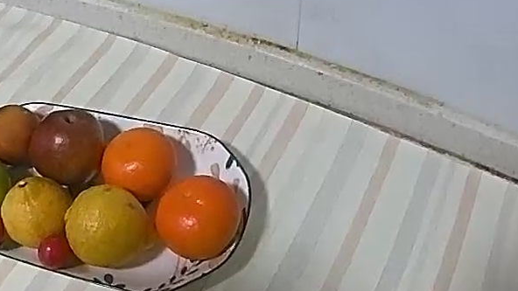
Operator: Does the orange seen at (198, 213) span less than 3cm in width?
Robot: no
Operator: In the picture, does the path from the orange seen at (198, 213) to the oval patterned ceramic plate seen at (164, 272) go down or up?
Robot: down
Operator: For the oval patterned ceramic plate seen at (164, 272) to end up horizontally centred in the image, which way sideways does it need to move?
Robot: right
